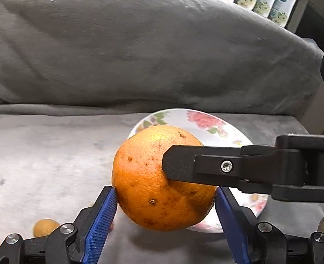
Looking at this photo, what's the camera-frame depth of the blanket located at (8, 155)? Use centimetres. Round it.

The blanket located at (8, 155) sits about 19 centimetres away.

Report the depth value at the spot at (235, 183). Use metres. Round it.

Somewhere near 0.07 metres.

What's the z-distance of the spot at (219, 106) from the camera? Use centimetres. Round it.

It's 35 centimetres away.

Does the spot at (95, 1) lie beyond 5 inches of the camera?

yes

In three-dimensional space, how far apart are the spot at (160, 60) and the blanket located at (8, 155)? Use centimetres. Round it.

Close to 23 centimetres.

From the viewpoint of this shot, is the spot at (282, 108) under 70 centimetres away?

yes

